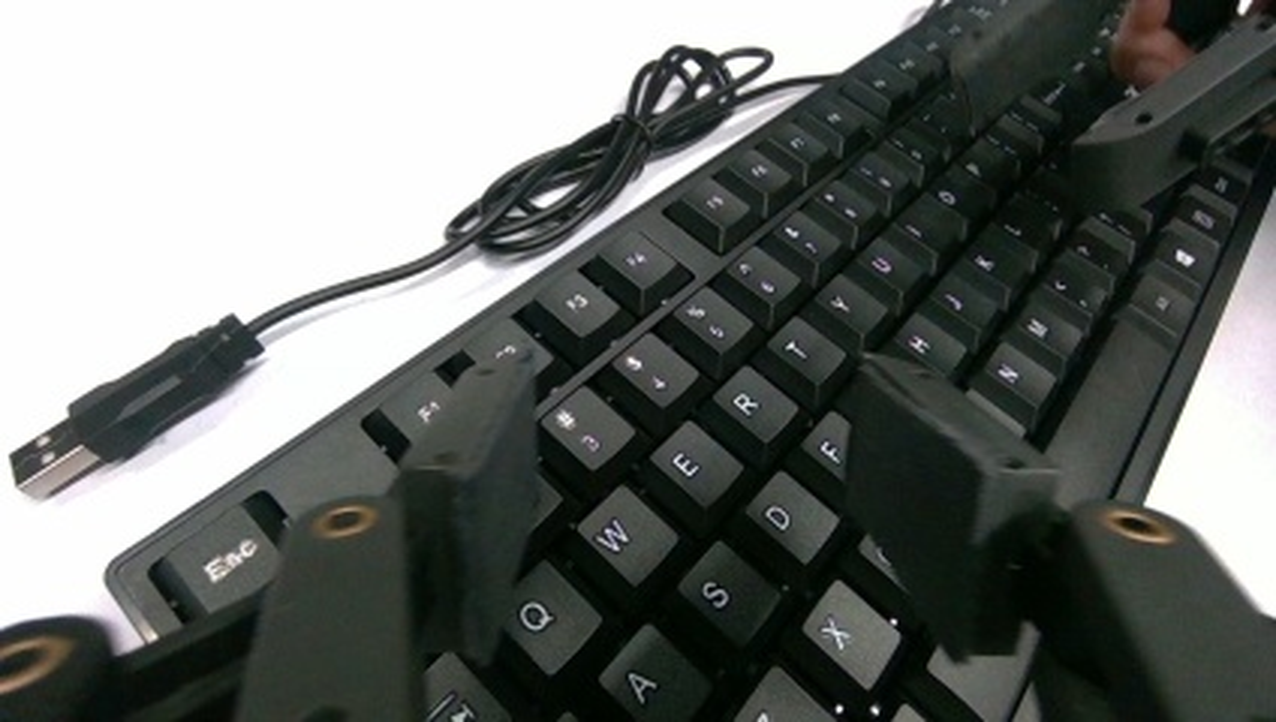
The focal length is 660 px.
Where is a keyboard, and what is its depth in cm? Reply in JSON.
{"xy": [880, 233], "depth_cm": 17.3}
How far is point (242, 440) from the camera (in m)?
0.134
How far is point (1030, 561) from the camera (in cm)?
6.7
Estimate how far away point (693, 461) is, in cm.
12.2
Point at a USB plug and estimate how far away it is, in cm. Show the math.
Position in the image: (121, 413)
Opposite edges: (118, 379), (152, 439)
Apparent span = √((152 − 118)² + (439 − 379)²) = 69 px
Actual span ≈ 1.3 cm
Distance = focal length × actual span / apparent span = 660 × 1.3 / 69 = 12.4 cm
